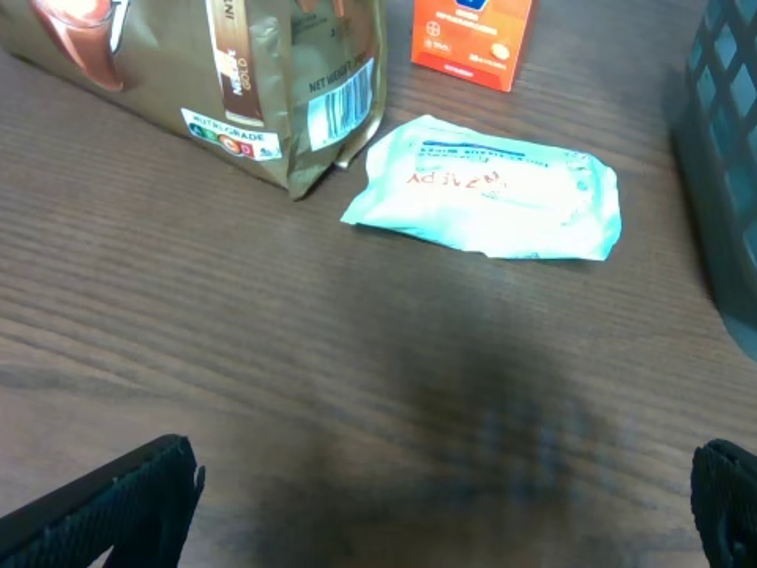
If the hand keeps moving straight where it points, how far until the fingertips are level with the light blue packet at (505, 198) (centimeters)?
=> around 15.7 cm
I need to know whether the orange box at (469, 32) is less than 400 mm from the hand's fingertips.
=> yes
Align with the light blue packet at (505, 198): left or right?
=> right
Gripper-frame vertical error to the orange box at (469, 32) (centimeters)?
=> up: 7.4 cm
